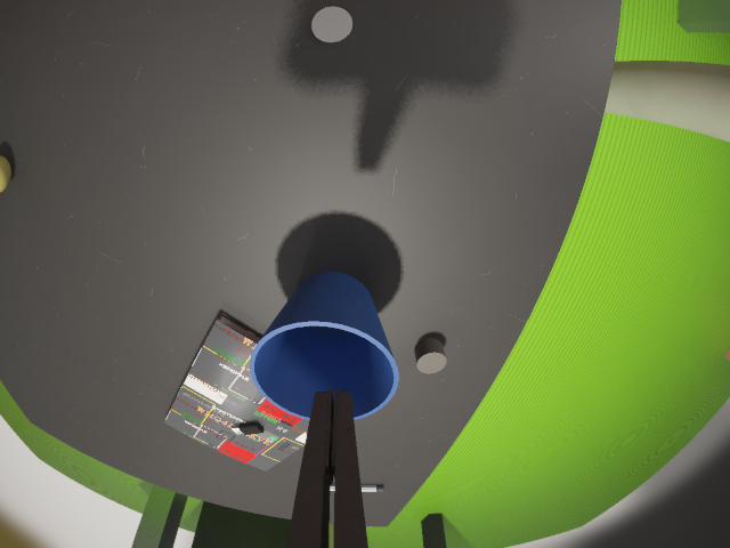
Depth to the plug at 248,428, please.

31.0 centimetres.

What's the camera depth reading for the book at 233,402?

Roughly 29.9 centimetres from the viewpoint.

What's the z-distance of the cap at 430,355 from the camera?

Roughly 25.2 centimetres from the viewpoint.

